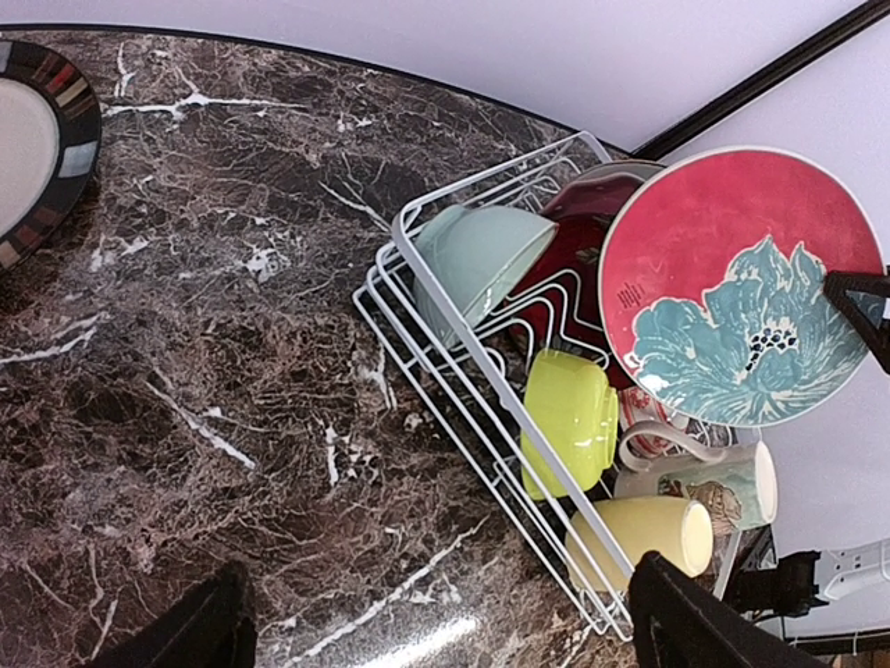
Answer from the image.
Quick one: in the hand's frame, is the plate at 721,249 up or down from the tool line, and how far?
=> Up by 2.6cm.
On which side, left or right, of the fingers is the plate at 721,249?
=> Right.
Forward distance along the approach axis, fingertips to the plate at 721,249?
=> 22.1cm.
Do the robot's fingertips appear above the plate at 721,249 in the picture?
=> No.
